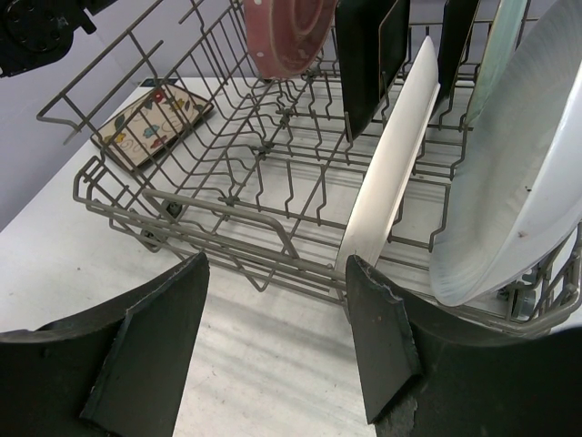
Okay, the surface at (x=151, y=405) versus the surface at (x=356, y=42): which one's closer to the camera? -> The surface at (x=151, y=405)
Please report the distance between the lens and the surface at (x=381, y=353). A rough figure will do. -> 10 centimeters
Work out how far the surface at (x=71, y=228) is from the camera's viewpoint. A rough figure will do. -> 62 centimeters
